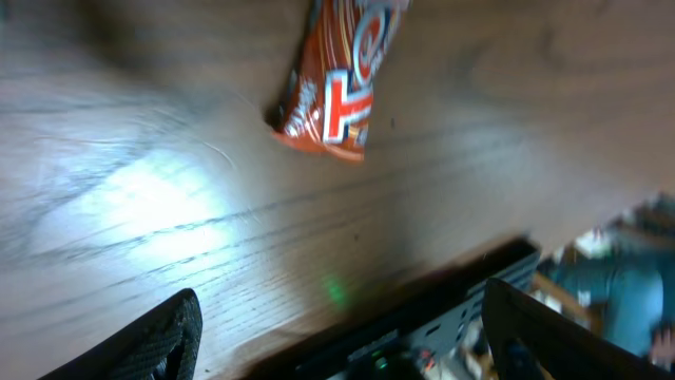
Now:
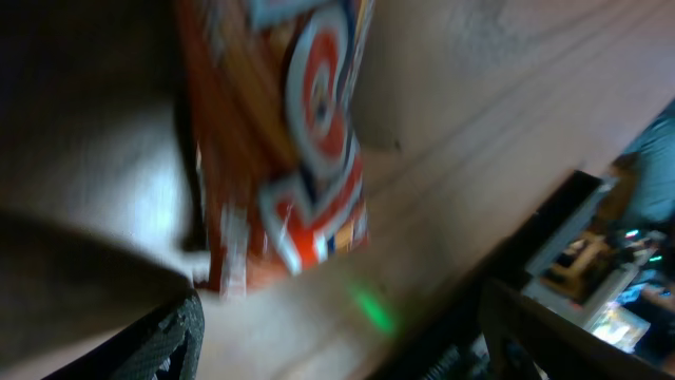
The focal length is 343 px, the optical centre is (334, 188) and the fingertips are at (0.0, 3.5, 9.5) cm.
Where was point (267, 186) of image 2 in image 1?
[332, 71]
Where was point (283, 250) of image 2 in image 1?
[325, 112]
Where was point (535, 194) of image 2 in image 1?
[485, 237]
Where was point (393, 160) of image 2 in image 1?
[387, 131]
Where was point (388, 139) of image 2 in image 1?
[388, 115]
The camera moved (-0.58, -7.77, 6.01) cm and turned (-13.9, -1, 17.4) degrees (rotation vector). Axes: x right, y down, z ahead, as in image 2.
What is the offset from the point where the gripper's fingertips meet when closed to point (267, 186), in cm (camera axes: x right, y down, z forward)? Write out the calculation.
Same point in image 1: (332, 71)
Lens distortion: small
Without the rotation = (332, 71) rotated by (13.9, 1, -17.4) degrees = (285, -25)
Disparity in y = -25 - 186 = -211 px
Pixels from centre = -25 - 188 = -213 px
Depth = (focal length * move down - pixels from centre * move ahead) / disparity = (343 * (-7.77) - (-213) * 6.01) / (-211) = (-2665.11 - (-1280.13)) / (-211) = -1384.98 / (-211) = 6.6 cm
Right of the camera = (x - centre x) * depth / focal length = (267 - 334) * 6.6 / 343 = -1.3 cm
Down from the camera = (y - centre y) * depth / focal length = (186 - 188) * 6.6 / 343 = 0.0 cm
From the fingertips = (right, down, depth) - fingertips = (-1.3, 0.0, 6.6) - (0.0, 3.5, 9.5) = (-1.3, -3.5, -2.9) cm
Between the fingers? no
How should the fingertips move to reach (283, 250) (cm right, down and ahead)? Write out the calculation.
Same point in image 1: (325, 112)
Lens distortion: small
Without the rotation = (325, 112) rotated by (13.9, 1, -17.4) degrees = (293, 25)
Disparity in y = 25 - 250 = -225 px
Pixels from centre = 25 - 188 = -163 px
Depth = (focal length * move down - pixels from centre * move ahead) / disparity = (343 * (-7.77) - (-163) * 6.01) / (-225) = (-2665.11 - (-979.63)) / (-225) = -1685.48 / (-225) = 7.5 cm
Right of the camera = (x - centre x) * depth / focal length = (283 - 334) * 7.5 / 343 = -1.1 cm
Down from the camera = (y - centre y) * depth / focal length = (250 - 188) * 7.5 / 343 = 1.4 cm
From the fingertips = (right, down, depth) - fingertips = (-1.1, 1.4, 7.5) - (0.0, 3.5, 9.5) = (-1.1, -2.1, -2.0) cm
Between the fingers? no
